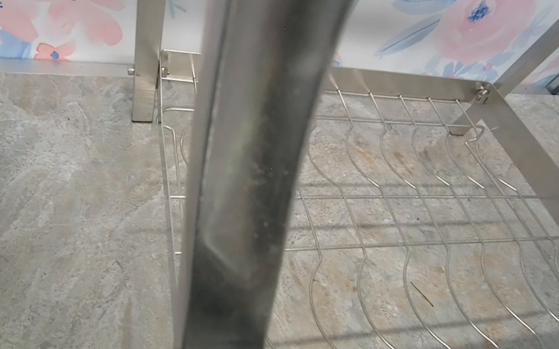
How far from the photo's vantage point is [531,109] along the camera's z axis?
598mm

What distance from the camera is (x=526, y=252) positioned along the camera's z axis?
0.421 m

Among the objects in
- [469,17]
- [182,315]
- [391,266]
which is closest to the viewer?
[182,315]

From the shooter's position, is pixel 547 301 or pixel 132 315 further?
pixel 547 301

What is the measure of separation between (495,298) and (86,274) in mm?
350

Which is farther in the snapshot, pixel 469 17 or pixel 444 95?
pixel 469 17

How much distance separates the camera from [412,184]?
1.378 ft

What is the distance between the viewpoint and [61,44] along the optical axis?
13.93 inches

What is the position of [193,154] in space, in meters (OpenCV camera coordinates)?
(-0.015, -0.003, 0.060)

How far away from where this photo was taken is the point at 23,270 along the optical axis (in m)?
0.234

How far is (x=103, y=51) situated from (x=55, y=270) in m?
0.236

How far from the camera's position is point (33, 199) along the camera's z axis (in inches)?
10.28

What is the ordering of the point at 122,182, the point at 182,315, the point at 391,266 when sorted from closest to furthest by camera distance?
the point at 182,315, the point at 122,182, the point at 391,266

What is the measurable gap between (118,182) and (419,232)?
0.284m

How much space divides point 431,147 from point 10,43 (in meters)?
0.472

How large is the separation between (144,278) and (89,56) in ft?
0.812

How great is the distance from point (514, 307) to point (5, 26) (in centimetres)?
53.4

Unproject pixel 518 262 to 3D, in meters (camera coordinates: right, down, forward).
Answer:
(0.227, 0.079, 0.409)

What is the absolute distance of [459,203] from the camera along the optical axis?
1.402ft

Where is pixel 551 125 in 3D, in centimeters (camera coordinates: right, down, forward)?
(37.0, -6.5, 58.8)

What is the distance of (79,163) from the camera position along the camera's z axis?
292mm

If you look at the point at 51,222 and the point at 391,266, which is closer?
the point at 51,222

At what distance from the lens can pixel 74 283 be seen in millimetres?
243
